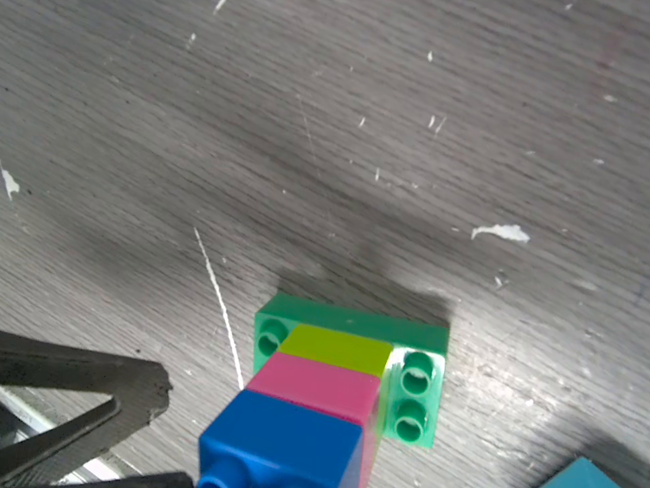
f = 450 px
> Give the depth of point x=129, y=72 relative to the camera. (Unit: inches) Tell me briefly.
Around 6.5 inches.
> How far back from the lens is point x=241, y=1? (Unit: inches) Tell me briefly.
Close to 5.8 inches.
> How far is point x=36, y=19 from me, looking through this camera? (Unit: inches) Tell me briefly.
Roughly 6.8 inches from the viewpoint.
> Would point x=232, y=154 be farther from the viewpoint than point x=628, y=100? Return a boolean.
true
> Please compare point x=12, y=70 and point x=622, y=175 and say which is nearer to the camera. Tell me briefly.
Point x=622, y=175.
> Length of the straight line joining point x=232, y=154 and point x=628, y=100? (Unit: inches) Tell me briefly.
roughly 4.7 inches
